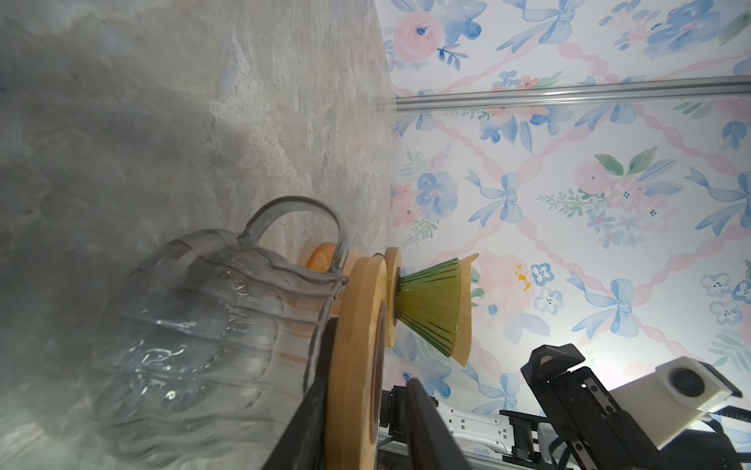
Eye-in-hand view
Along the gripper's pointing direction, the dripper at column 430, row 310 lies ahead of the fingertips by 13.2 cm.
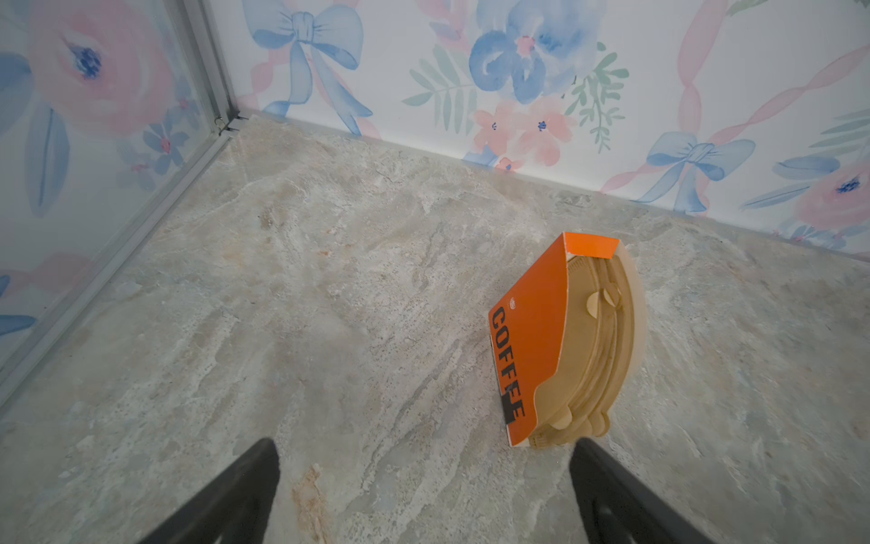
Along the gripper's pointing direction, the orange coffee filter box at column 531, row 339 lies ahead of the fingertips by 12.4 cm.
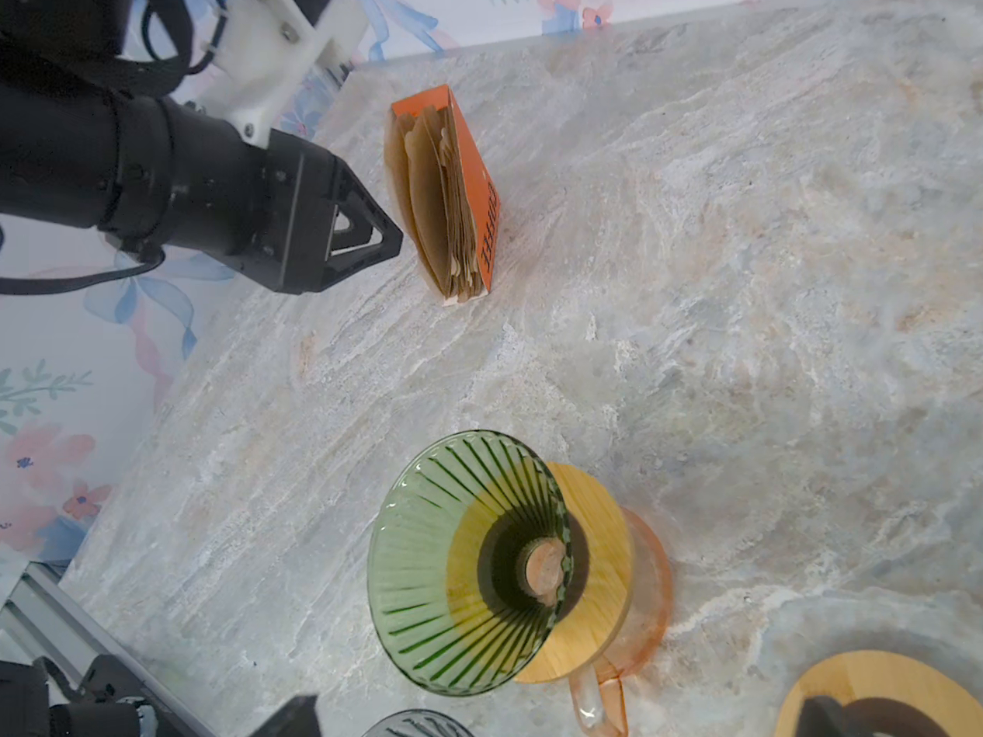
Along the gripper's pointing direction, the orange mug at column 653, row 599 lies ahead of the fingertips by 16.9 cm.
